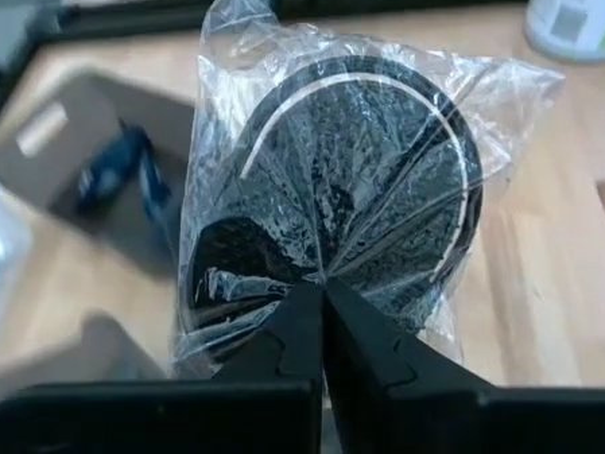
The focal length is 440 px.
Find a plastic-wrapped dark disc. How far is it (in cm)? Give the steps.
Location: (348, 196)
Opposite edges: (216, 192), (480, 193)
Span in pixels = √((480 - 216)² + (193 - 192)²) = 264 px
True span ≈ 7.5 cm
Depth = focal length × true span / span in pixels = 440 × 7.5 / 264 = 12.5 cm
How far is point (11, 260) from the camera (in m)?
0.407
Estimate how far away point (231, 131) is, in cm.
12.6
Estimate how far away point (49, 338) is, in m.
0.368
